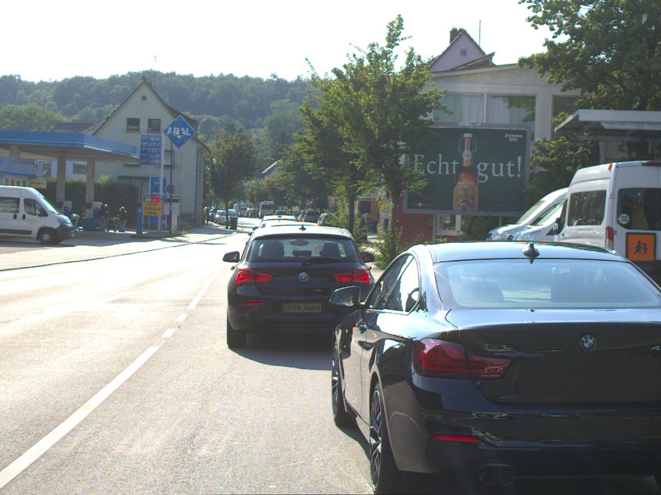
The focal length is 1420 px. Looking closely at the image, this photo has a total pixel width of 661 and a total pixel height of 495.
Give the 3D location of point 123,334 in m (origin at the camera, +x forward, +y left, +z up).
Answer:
(18.17, 2.66, -1.12)

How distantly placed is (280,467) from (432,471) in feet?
7.94

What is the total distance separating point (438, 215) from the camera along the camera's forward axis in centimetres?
4976

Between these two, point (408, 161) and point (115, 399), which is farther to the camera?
point (408, 161)

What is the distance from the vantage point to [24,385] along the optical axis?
1251 centimetres

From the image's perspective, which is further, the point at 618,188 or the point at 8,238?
the point at 8,238

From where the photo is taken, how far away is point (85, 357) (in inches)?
592

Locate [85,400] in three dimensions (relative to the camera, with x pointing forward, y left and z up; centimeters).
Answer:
(1159, 201, -125)

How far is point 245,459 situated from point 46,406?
2691mm

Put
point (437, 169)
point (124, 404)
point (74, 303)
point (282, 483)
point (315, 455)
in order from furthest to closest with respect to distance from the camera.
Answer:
point (437, 169), point (74, 303), point (124, 404), point (315, 455), point (282, 483)

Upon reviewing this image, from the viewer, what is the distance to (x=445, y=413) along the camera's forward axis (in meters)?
6.49

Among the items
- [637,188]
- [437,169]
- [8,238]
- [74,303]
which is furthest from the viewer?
[8,238]

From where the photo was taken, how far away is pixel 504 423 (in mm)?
6366

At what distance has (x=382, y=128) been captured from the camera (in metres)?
40.8

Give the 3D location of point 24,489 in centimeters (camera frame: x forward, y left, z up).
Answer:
(789, 171, -135)

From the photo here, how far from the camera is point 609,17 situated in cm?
4199

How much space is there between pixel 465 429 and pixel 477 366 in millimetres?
310

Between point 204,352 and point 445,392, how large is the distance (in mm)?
9582

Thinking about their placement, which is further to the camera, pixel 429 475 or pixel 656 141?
pixel 656 141

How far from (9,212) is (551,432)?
186ft

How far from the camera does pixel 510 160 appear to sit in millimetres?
43500

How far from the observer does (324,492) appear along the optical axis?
792 centimetres

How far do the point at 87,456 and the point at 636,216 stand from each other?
20421mm
